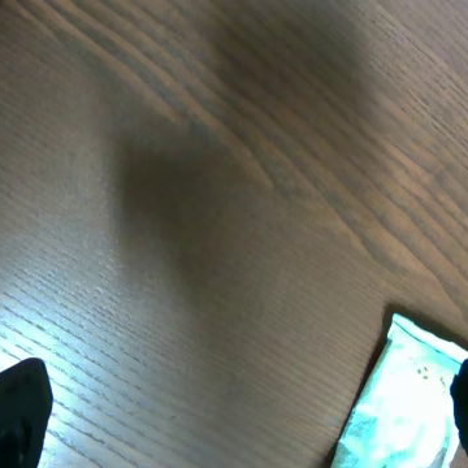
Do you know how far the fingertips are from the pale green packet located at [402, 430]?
Approx. 7.4 in

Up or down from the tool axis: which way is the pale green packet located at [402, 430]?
Down

